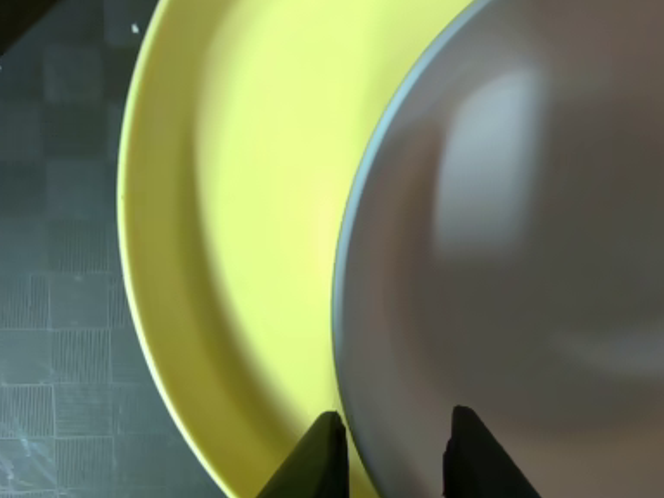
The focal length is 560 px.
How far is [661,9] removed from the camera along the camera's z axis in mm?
116

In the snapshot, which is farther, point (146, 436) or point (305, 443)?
point (146, 436)

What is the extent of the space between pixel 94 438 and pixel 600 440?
0.406 feet

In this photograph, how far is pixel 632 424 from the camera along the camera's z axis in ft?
0.446

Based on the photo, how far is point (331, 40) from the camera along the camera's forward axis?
0.410 feet

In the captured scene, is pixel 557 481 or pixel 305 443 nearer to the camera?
pixel 305 443

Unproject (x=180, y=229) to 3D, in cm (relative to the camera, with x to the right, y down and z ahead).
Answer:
(-3.1, -0.4, 12.2)

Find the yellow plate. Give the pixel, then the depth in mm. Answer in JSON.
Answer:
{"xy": [227, 204], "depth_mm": 128}

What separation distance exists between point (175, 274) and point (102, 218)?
25mm

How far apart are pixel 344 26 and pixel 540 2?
1.65 inches

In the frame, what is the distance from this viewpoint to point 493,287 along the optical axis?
0.434ft

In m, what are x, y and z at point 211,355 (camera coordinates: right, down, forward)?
(-0.026, 0.024, 0.127)

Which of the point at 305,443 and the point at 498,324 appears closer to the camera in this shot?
the point at 305,443

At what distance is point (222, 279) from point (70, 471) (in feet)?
0.195

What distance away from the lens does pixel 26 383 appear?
0.135m

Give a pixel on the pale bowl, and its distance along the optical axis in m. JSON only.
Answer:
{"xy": [651, 241], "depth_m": 0.133}

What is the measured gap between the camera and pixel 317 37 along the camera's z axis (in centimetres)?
12.4

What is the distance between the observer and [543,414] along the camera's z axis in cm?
13.5

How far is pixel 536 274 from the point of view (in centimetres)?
13.3
